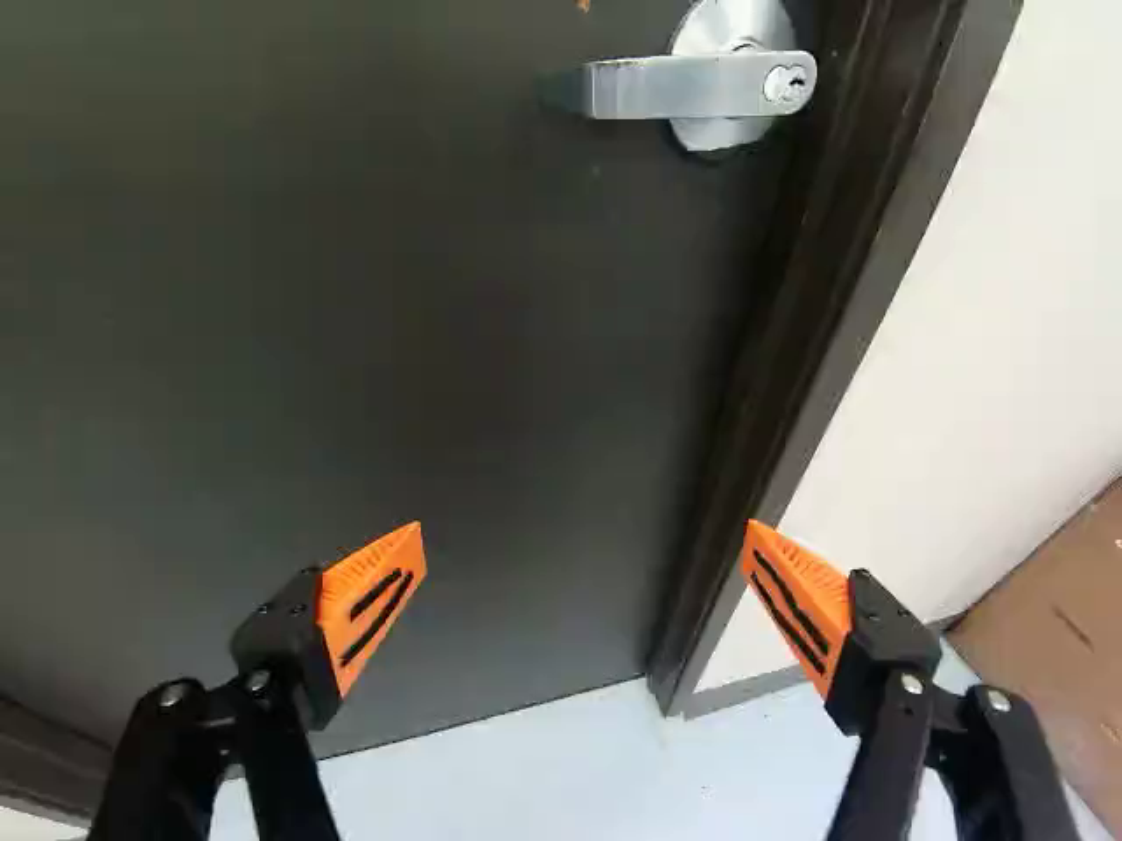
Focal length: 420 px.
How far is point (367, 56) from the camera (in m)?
0.225
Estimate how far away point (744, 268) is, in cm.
35.5
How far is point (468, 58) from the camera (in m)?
0.234
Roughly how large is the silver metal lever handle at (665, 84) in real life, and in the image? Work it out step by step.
Actual size: about 15.1 cm
Edges: (544, 88), (815, 80)
Apparent size = sqrt((815 - 544)^2 + (88 - 80)^2) = 271 px
